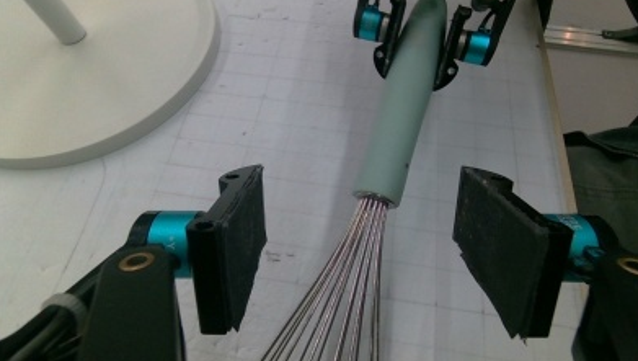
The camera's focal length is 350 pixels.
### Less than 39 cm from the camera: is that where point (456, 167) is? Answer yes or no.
yes

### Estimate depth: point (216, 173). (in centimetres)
21.7 cm

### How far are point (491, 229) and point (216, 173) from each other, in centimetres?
16.9 cm

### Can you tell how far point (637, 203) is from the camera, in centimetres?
27.8 cm

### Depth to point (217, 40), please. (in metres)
0.261 m

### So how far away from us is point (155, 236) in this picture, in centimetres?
8.1 cm

